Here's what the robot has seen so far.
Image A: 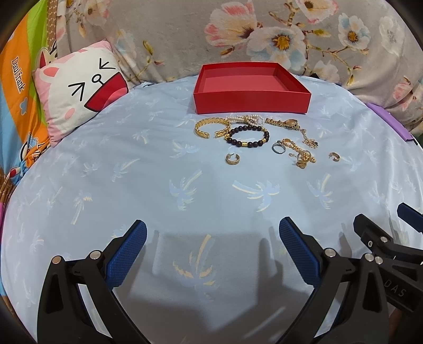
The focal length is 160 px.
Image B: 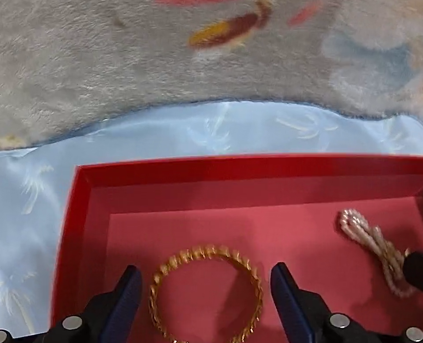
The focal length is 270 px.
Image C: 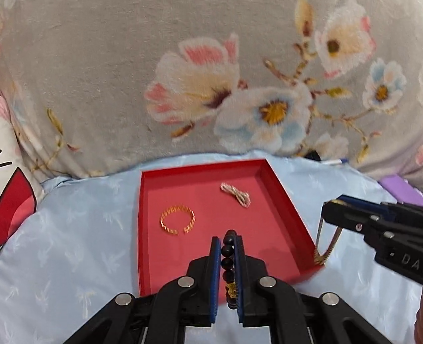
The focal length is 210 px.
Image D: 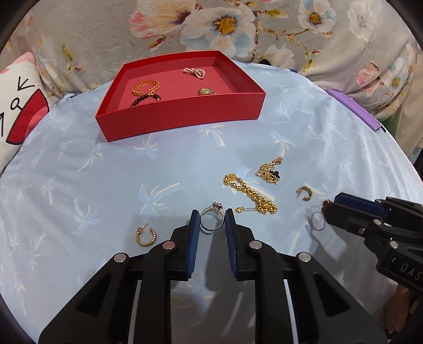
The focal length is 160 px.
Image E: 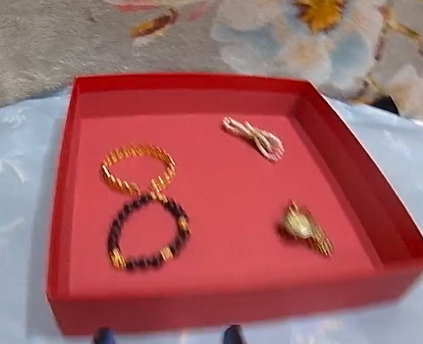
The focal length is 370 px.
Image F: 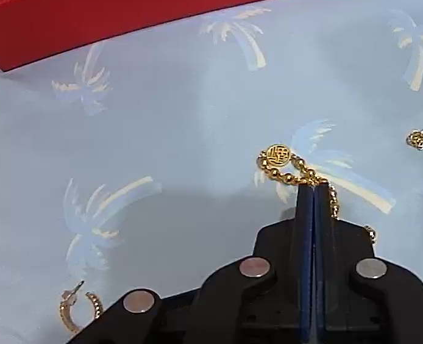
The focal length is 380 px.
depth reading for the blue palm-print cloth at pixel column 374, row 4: 18.5 cm
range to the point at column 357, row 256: 8.5 cm
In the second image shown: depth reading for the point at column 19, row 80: 17.3 cm
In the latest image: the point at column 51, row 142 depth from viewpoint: 17.4 cm
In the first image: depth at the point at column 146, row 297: 9.6 cm
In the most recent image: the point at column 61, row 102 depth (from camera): 18.6 cm
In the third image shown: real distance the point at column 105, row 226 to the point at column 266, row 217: 29.1 cm
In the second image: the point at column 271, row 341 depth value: 11.8 cm
